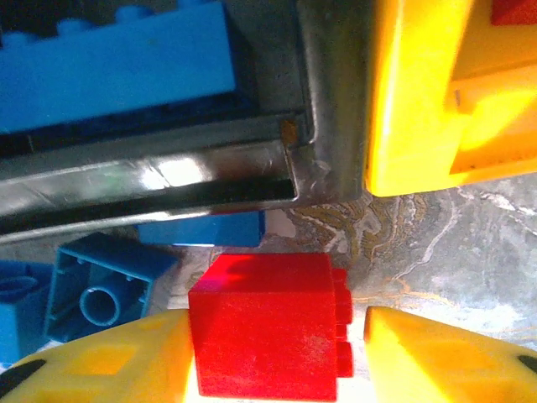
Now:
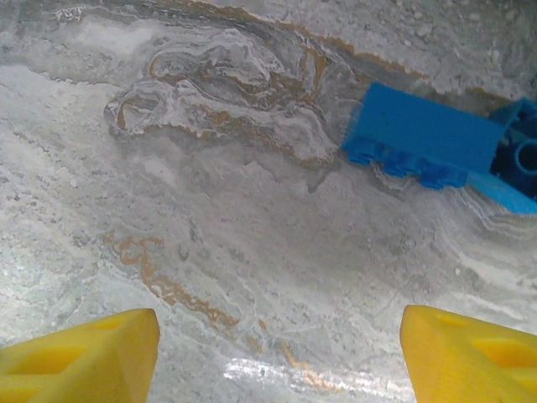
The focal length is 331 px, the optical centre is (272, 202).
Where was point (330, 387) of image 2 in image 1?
out of view
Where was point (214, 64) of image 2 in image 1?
out of view
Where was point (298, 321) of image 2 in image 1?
out of view
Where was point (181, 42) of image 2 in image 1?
out of view
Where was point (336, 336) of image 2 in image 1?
out of view
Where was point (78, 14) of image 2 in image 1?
out of view
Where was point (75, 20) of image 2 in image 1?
out of view
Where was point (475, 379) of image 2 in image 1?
on the gripper
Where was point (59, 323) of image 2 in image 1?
out of view
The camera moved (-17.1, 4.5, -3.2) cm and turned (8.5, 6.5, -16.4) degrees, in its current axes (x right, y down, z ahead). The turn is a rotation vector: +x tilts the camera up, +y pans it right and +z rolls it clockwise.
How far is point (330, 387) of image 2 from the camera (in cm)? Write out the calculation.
Same point in image 1: out of view, so can't triangulate
Depth ≈ 14.4 cm
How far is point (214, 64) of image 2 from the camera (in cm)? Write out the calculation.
Same point in image 1: out of view, so can't triangulate
Depth ≈ 14.8 cm
